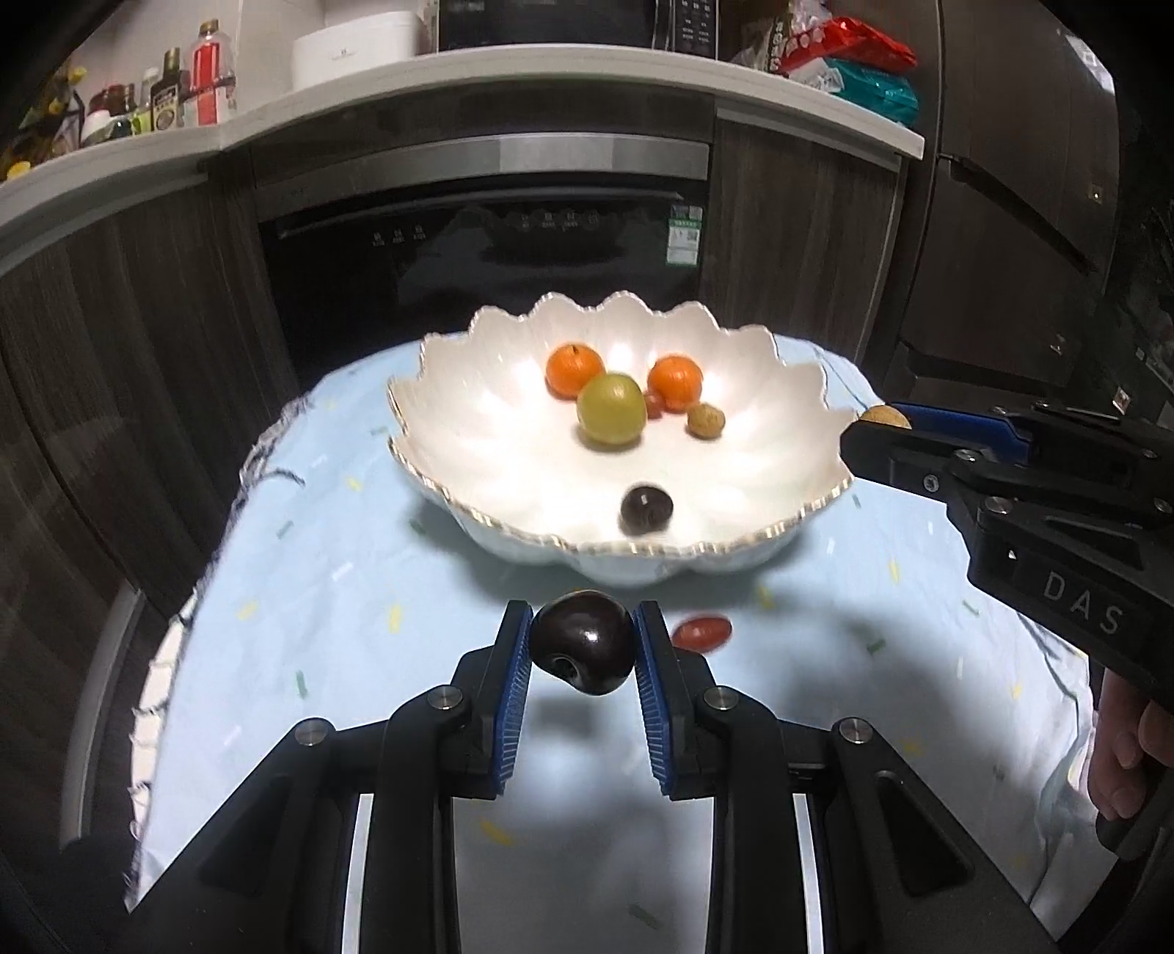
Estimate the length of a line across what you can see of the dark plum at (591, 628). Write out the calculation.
Real size ≈ 2.4 cm
Edge pixels: (562, 680), (609, 597)
Apparent size = sqrt((609 - 562)^2 + (680 - 597)^2) = 95 px
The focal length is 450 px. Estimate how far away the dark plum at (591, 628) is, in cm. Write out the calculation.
Depth = focal length * real size / apparent size = 450 * 2.4 / 95 = 11.4 cm
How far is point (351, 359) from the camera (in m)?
0.563
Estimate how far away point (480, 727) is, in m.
0.070
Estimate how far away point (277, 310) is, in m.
0.481
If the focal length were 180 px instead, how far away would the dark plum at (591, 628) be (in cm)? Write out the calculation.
Depth = focal length * real size / apparent size = 180 * 2.4 / 95 = 4.5 cm
